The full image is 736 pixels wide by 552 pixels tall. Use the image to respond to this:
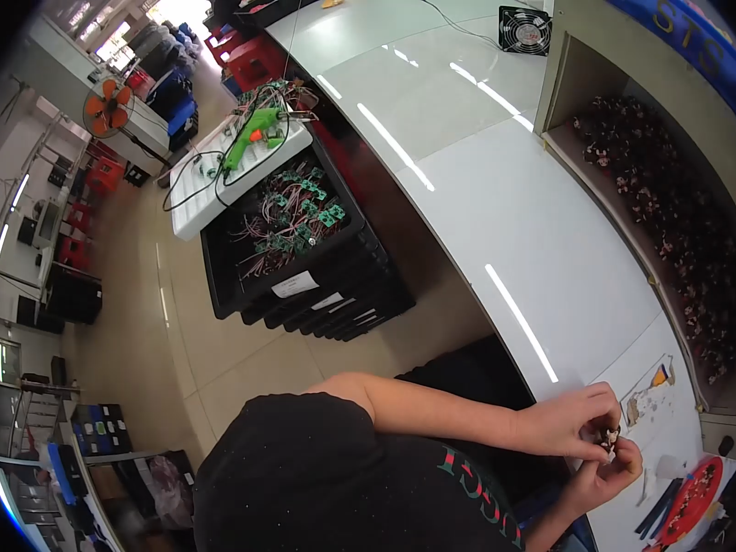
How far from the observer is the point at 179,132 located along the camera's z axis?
5.952 ft

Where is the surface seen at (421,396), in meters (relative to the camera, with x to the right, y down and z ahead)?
(0.059, 0.134, 0.292)

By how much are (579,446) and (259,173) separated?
640 millimetres

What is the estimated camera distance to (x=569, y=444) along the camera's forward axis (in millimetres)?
195

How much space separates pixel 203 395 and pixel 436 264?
54.97 inches

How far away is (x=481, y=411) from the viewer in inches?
10.50

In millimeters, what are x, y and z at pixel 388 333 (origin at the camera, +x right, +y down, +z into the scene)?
(76, 216, 1050)

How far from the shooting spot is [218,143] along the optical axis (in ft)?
1.80

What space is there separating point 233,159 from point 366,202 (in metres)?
0.71

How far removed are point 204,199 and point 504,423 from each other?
0.64m

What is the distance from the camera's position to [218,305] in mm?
454

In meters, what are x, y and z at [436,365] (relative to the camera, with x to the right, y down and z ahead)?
(0.120, 0.158, 0.474)

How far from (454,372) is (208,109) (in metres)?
2.60

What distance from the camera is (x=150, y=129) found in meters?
1.50

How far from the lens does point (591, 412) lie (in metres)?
0.19

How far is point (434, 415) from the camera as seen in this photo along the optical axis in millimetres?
271

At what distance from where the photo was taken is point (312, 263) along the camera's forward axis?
450mm
